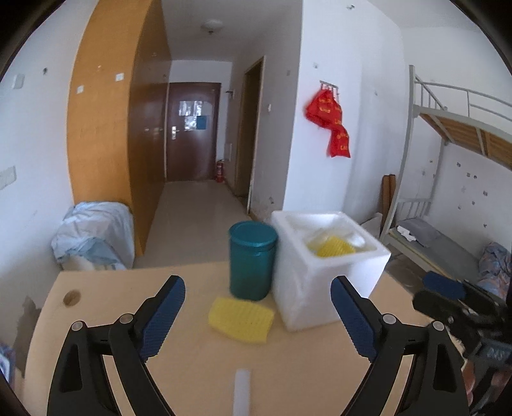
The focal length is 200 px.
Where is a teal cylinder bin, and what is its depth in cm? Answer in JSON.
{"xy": [253, 240], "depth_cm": 32.7}
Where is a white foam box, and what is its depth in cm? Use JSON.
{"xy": [304, 276], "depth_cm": 26.0}
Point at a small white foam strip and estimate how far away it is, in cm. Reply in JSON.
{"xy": [242, 377], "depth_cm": 23.0}
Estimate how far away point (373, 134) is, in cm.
165.7
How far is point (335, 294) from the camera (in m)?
0.103
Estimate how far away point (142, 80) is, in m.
1.173
